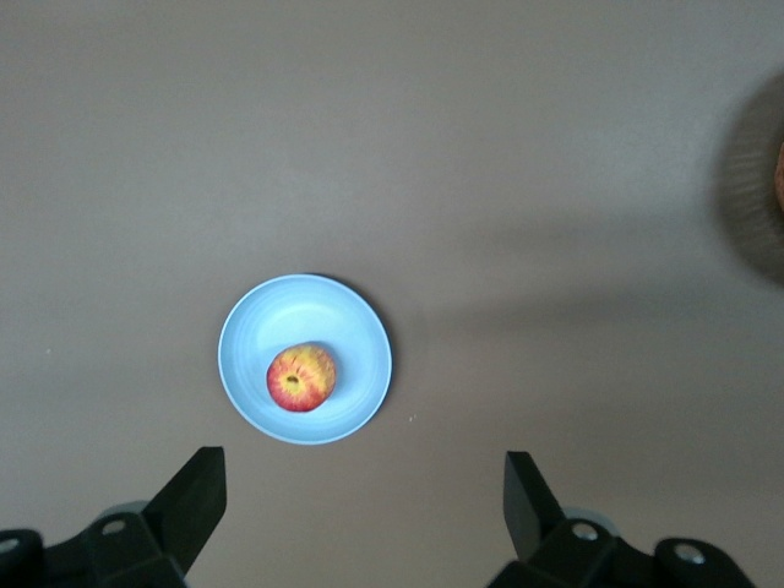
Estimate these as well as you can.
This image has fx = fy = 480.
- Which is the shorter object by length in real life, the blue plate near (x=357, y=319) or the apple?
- the apple
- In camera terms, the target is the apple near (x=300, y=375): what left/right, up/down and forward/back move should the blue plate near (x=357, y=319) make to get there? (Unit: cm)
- left: 5.6 cm, down: 5.7 cm, back: 4.3 cm
